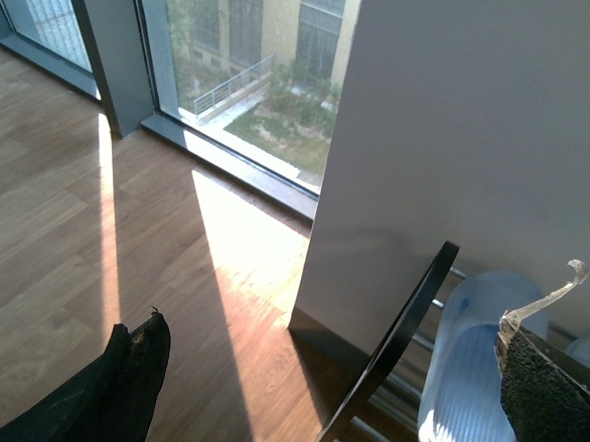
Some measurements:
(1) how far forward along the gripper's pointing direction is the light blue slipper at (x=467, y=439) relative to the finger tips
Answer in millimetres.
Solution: 140 mm
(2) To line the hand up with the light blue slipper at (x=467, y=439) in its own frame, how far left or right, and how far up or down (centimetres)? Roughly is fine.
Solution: right 14 cm, down 25 cm
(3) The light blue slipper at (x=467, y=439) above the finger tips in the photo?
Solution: no
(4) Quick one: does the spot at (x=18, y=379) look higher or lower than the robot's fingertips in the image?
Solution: lower
